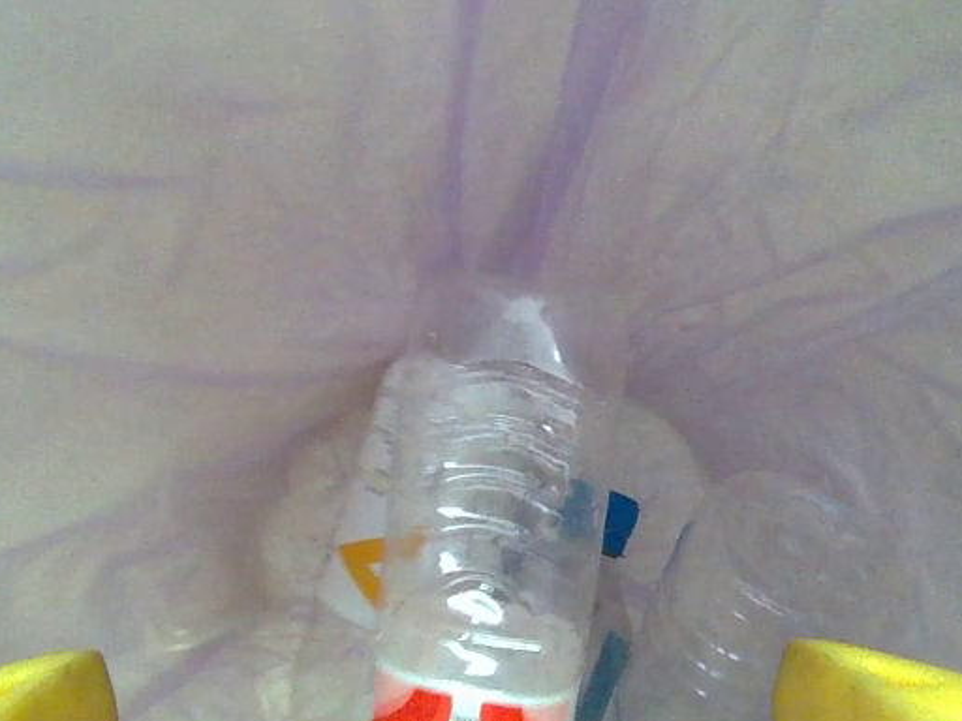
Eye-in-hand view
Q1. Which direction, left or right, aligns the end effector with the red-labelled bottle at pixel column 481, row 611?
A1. That's right.

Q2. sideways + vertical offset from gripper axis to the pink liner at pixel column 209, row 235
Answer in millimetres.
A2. Move 48 mm left and 39 mm up.

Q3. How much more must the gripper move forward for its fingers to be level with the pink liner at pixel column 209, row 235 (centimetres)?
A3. It's 8 cm.

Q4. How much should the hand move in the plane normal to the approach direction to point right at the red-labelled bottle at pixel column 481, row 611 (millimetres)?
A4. It's 12 mm right and 70 mm down.

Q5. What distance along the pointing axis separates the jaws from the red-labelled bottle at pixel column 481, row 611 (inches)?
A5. Around 4 in to go.

